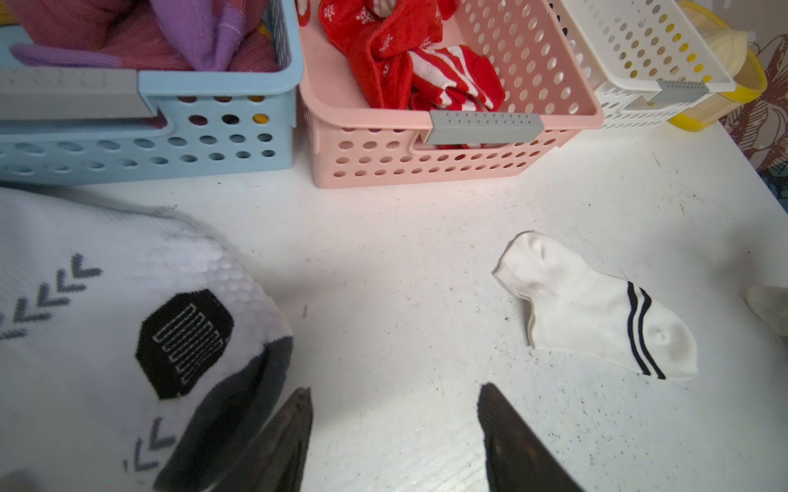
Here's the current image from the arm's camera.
To keep the part of the blue basket near [228, 113] in the shot while discarding one half, right or left, which half goes?
Right.
Moving sideways, through which edge could the blue basket near [228, 113] leave the frame only after the longer trip: left or right?
Right.
